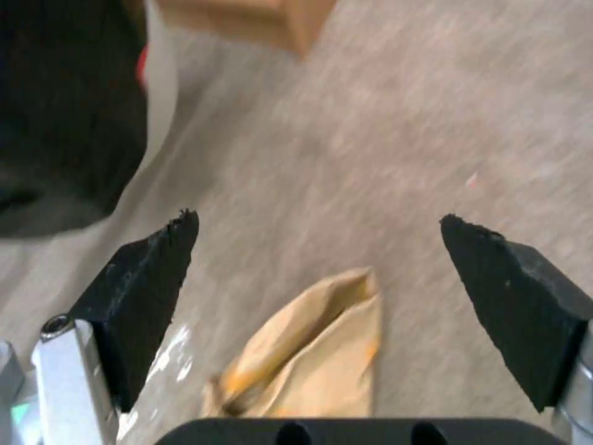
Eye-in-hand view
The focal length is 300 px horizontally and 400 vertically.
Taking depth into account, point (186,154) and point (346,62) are 11 inches apart.
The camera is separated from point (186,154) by 19 inches.
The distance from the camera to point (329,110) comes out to 17 inches.
